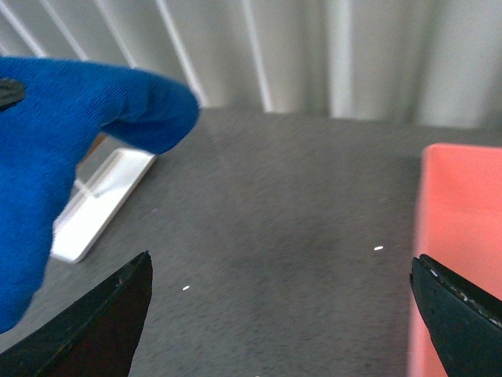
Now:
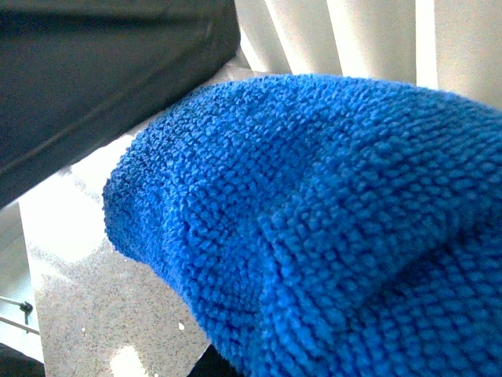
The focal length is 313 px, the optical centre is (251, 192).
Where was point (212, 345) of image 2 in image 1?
on the gripper
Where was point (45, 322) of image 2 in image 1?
out of view
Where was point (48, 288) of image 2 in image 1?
out of view
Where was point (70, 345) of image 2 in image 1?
out of view
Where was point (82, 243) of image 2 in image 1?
out of view
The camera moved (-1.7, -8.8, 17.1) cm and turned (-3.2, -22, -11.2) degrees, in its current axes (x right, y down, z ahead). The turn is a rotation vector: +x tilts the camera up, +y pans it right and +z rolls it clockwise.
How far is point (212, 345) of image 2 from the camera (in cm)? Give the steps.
In image 1: it moves with the camera, so can't triangulate
Estimated depth: about 6.2 cm
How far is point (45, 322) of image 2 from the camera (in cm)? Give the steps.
In image 1: out of view, so can't triangulate
Estimated depth: about 51.5 cm
